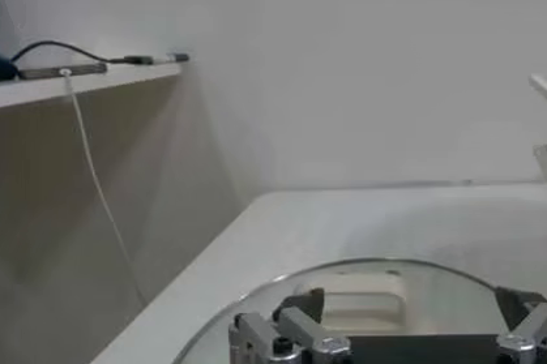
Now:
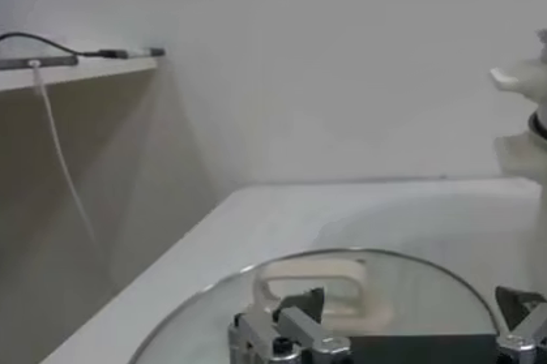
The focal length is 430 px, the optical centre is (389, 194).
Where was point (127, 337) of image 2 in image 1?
[160, 350]
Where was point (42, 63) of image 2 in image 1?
[72, 71]
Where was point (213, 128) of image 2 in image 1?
[237, 133]
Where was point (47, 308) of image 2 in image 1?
[72, 312]
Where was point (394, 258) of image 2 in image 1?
[427, 269]
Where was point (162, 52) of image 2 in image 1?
[186, 58]
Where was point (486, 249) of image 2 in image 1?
[521, 259]
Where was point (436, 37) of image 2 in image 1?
[464, 39]
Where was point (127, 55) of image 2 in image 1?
[152, 61]
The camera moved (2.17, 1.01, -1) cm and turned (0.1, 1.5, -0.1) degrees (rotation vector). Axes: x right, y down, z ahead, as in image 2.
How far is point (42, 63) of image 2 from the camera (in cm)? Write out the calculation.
Same point in image 1: (72, 71)
Lens distortion: small
With the camera's turn undone = (72, 71) rotated by (-0.1, -1.5, 0.1) degrees = (55, 69)
Shift in x = 55 - 42 = 13 px
Pixels from centre = 55 - 389 = -334 px
Depth = (focal length * move right - pixels from centre * move ahead) / shift = (430 * 2.17 - (-334) * (-1)) / 13 = (933.1 - 334) / 13 = 599.1 / 13 = 46.1 cm
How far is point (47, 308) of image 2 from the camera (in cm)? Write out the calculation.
Same point in image 1: (72, 312)
Lens distortion: small
With the camera's turn undone = (72, 312) rotated by (-0.1, -1.5, 0.1) degrees = (54, 315)
Shift in x = 54 - 47 = 7 px, too small to triangulate
Estimated depth: about 84.4 cm
